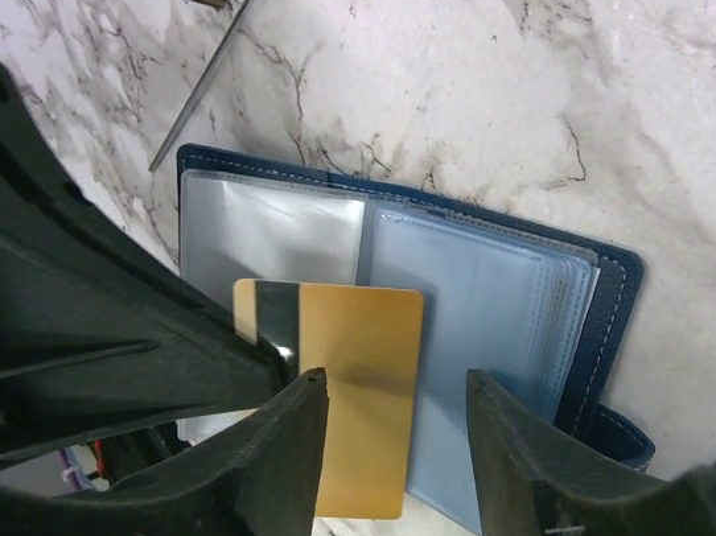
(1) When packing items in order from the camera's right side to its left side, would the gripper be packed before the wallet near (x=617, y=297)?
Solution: No.
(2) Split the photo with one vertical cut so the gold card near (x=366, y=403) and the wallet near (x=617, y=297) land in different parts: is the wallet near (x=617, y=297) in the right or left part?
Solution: Right.
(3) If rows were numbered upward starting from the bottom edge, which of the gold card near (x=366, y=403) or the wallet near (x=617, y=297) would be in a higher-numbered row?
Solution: The wallet.
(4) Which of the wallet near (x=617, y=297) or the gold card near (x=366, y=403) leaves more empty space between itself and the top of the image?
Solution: The gold card.
